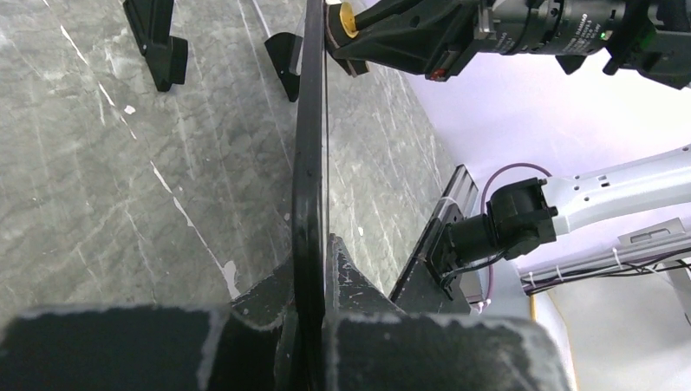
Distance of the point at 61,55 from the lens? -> 223 mm
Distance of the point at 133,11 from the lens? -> 266 mm
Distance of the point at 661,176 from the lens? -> 424 mm
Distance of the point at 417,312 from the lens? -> 428 mm
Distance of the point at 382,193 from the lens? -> 477 mm
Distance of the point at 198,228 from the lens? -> 252 mm
